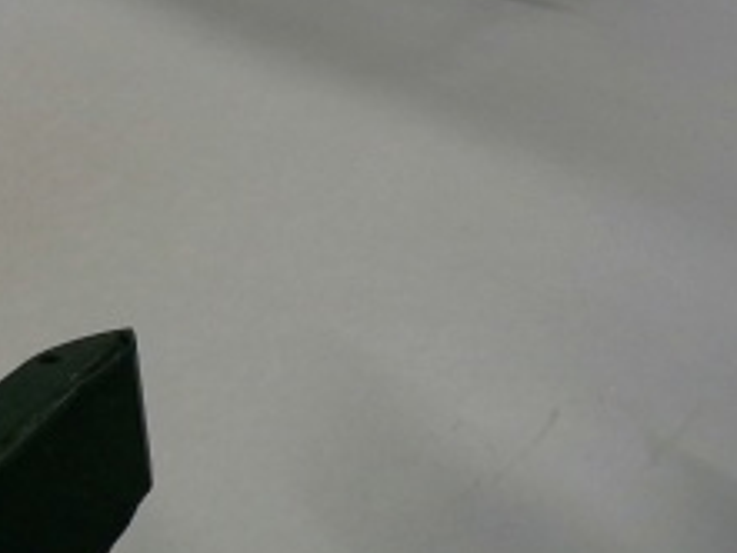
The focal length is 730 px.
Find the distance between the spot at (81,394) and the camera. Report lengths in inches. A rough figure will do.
3 in
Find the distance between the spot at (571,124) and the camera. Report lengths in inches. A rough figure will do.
7 in
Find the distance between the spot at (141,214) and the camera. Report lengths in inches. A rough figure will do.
7 in
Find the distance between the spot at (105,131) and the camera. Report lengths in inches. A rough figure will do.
9 in
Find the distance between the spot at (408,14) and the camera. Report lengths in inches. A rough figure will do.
9 in
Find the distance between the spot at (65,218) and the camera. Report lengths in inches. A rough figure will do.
8 in
